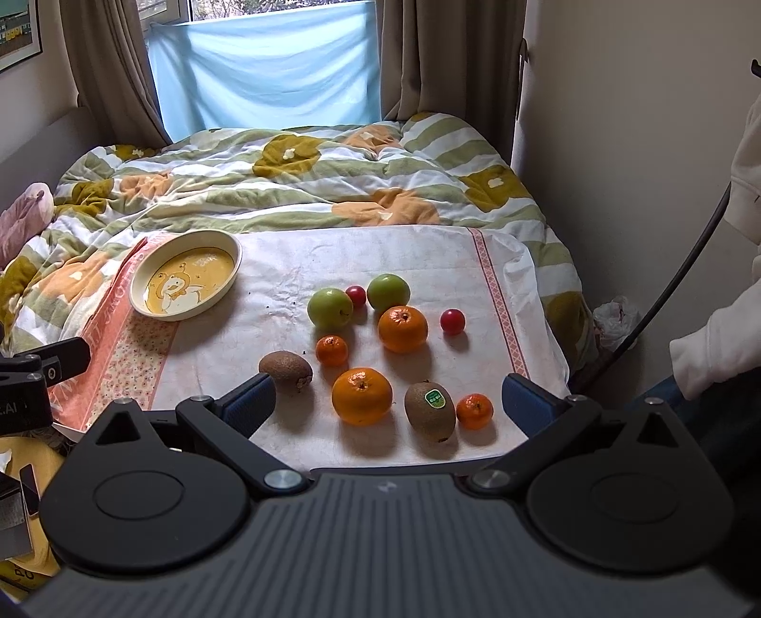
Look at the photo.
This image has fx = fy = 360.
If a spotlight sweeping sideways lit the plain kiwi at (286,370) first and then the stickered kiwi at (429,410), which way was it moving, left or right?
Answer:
right
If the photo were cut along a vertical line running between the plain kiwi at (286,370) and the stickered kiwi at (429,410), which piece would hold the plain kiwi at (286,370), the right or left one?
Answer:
left
